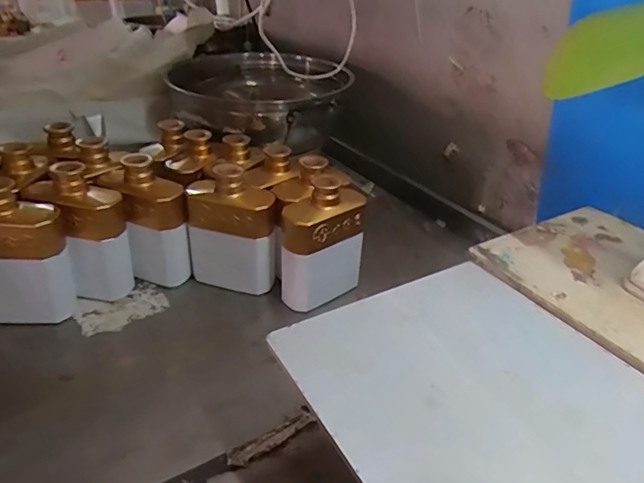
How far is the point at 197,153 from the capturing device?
0.64 meters

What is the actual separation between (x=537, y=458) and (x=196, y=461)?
40.3 centimetres

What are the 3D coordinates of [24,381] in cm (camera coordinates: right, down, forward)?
(-31.0, 14.6, 48.2)

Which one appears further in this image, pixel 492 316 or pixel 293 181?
pixel 293 181

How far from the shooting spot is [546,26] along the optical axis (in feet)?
1.85

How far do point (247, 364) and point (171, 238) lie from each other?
0.19 m

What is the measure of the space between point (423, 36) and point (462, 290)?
438mm

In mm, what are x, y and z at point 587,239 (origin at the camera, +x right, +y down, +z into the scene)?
(292, -2, 510)

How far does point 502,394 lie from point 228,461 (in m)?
0.32

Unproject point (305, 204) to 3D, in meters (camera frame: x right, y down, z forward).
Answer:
(-0.020, -0.044, 0.560)

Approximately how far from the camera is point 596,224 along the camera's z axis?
538 millimetres

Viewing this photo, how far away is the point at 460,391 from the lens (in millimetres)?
542

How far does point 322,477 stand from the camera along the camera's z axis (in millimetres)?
463

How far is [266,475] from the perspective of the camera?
17.41 inches

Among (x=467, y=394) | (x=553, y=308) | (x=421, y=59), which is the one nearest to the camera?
(x=553, y=308)

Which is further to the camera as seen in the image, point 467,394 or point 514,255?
point 467,394

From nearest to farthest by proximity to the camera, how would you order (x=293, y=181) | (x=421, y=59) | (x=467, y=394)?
(x=467, y=394) < (x=293, y=181) < (x=421, y=59)

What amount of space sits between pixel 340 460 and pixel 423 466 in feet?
0.51

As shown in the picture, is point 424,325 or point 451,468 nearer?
point 424,325

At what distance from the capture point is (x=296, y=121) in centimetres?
70.5

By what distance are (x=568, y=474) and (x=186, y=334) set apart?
0.49m

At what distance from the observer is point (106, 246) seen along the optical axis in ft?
1.89

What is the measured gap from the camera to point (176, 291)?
0.63m
